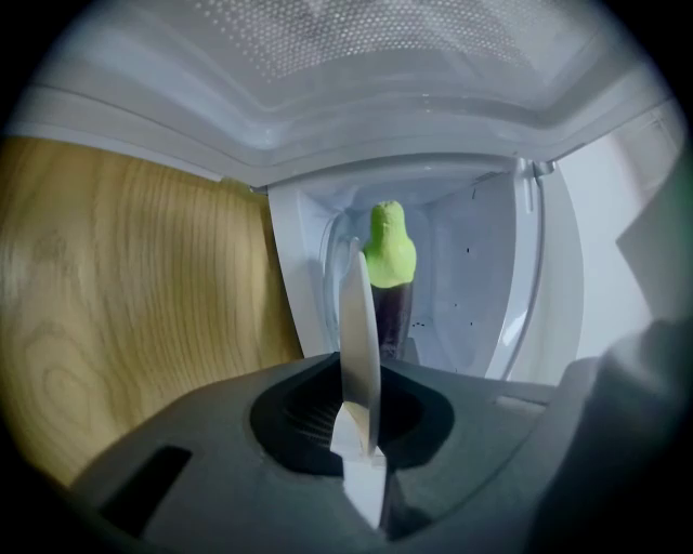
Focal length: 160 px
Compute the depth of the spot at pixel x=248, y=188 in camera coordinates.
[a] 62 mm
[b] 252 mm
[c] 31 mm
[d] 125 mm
d

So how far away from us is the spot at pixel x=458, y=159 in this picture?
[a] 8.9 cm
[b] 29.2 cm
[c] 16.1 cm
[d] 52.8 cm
a

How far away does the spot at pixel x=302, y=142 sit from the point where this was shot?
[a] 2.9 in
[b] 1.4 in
a

